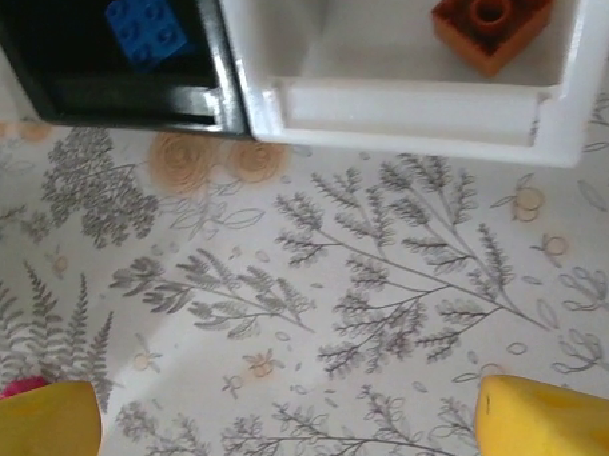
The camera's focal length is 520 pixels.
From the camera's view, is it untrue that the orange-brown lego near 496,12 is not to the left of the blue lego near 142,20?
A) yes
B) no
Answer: B) no
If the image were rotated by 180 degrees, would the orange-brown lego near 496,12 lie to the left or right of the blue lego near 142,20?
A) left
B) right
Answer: A) left
